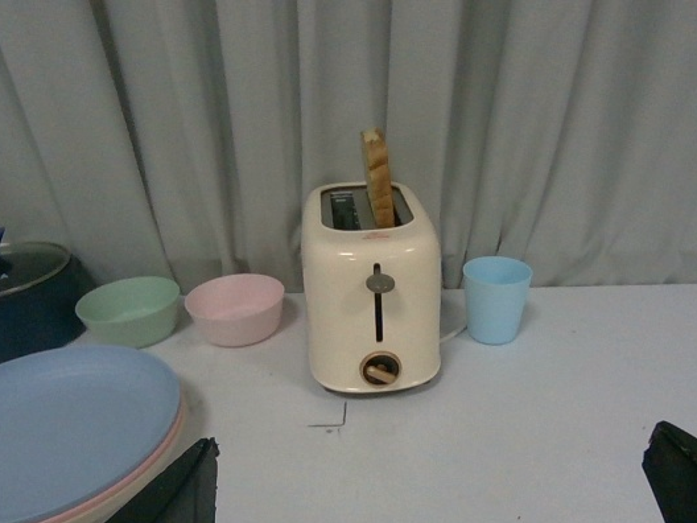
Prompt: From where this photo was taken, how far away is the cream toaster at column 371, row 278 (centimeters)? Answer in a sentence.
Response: The distance from the camera to the cream toaster at column 371, row 278 is 43.8 centimeters.

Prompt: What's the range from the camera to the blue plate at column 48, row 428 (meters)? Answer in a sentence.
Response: The blue plate at column 48, row 428 lies at roughly 0.485 meters from the camera.

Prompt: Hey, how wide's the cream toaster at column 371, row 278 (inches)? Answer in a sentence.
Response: To fit around the cream toaster at column 371, row 278, the fingers should spread 4.8 inches.

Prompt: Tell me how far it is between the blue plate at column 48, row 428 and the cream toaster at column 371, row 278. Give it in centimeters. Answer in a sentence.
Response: The distance from the blue plate at column 48, row 428 to the cream toaster at column 371, row 278 is 33.3 centimeters.

